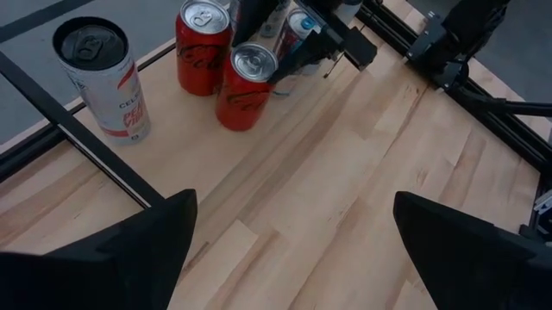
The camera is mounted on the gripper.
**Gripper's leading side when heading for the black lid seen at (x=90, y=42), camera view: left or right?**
left

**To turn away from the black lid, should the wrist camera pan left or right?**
right

